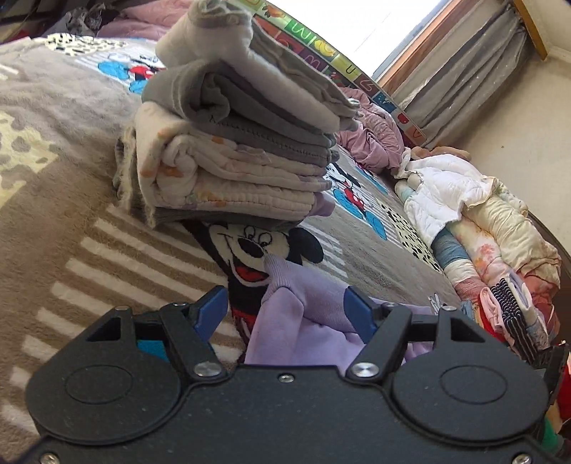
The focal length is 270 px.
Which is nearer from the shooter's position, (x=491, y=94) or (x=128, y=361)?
(x=128, y=361)

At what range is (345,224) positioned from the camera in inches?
19.84

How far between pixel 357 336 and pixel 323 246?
0.15m

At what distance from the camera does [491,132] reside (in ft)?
4.70

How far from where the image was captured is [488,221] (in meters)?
0.77

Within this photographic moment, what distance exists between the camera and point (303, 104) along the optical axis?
221mm

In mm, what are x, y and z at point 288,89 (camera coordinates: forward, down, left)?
(199, -116, -1)

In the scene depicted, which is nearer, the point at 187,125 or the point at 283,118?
the point at 187,125

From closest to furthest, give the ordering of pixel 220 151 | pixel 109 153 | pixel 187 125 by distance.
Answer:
pixel 187 125
pixel 220 151
pixel 109 153

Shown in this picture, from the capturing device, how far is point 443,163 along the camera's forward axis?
1150 mm

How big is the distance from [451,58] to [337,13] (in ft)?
2.59

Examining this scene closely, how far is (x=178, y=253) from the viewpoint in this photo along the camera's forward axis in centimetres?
21.0

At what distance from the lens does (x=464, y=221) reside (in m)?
0.87

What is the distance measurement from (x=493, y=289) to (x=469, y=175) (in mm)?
680

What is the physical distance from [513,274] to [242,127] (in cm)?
69.1

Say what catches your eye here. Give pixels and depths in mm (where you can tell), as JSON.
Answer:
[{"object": "cartoon-print blanket", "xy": [89, 221], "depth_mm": 166}, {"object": "lilac sweatshirt", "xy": [307, 321]}]

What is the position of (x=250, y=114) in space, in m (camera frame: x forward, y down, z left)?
(0.203, -0.095, 0.030)

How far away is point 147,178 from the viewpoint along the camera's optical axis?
0.17 meters
